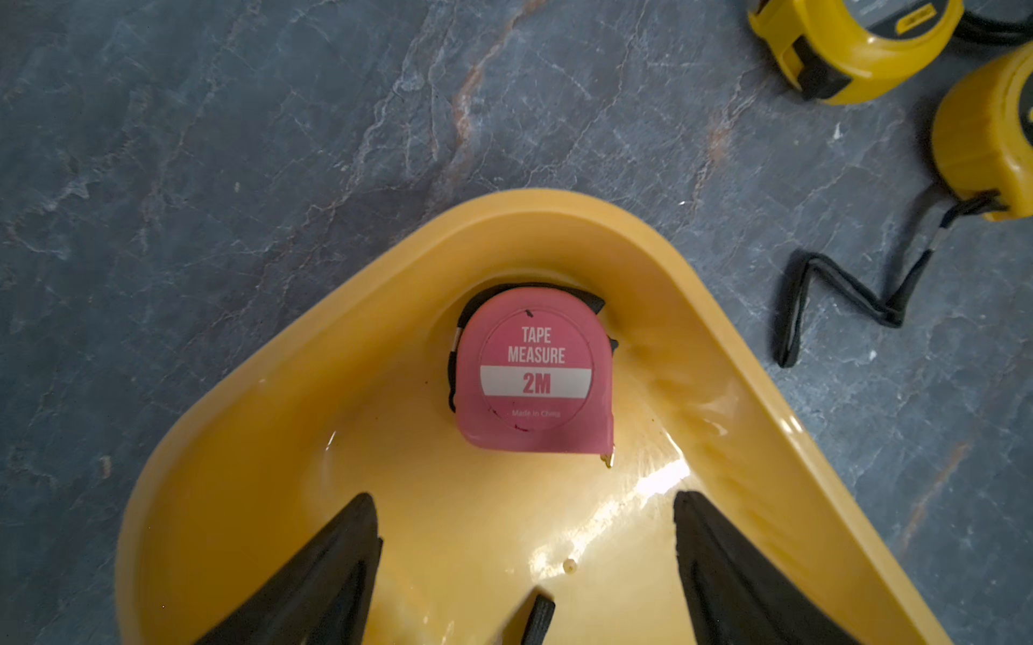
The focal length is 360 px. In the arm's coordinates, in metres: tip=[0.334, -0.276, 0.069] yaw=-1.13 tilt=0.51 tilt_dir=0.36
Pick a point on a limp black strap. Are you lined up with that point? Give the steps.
Limp black strap: at (888, 312)
Where the gripper would land: (515, 447)
Error right in the picture ≈ 0.164 m
Error up in the picture ≈ 0.052 m
Picture right, in the arm's axes = (cos(yaw), sin(yaw)) = (cos(-1.13), sin(-1.13)) = (0.427, -0.904)
Picture up, in the arm's axes = (-sin(yaw), cos(yaw)) = (0.904, 0.427)
Move = error right · picture right + error up · picture up = 0.164 · (0.427, -0.904) + 0.052 · (0.904, 0.427) = (0.117, -0.126) m
Goal = tip + move = (0.334, -0.276) + (0.117, -0.126) = (0.451, -0.402) m
Length of the move = √(0.117² + (-0.126)²) = 0.172 m
Lined up (within 0.02 m)? 0.172 ≥ 0.02, so no
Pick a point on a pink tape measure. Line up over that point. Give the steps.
Pink tape measure: at (532, 352)
Where the gripper would land: (515, 447)
Error right in the picture ≈ 0.006 m
Error up in the picture ≈ 0.038 m
Picture right, in the arm's axes = (cos(yaw), sin(yaw)) = (cos(-1.13), sin(-1.13)) = (0.427, -0.904)
Picture up, in the arm's axes = (-sin(yaw), cos(yaw)) = (0.904, 0.427)
Move = error right · picture right + error up · picture up = 0.006 · (0.427, -0.904) + 0.038 · (0.904, 0.427) = (0.037, 0.011) m
Goal = tip + move = (0.334, -0.276) + (0.037, 0.011) = (0.371, -0.265) m
Length of the move = √(0.037² + 0.011²) = 0.039 m
Lined up already (within 0.02 m)? 0.039 ≥ 0.02, so no
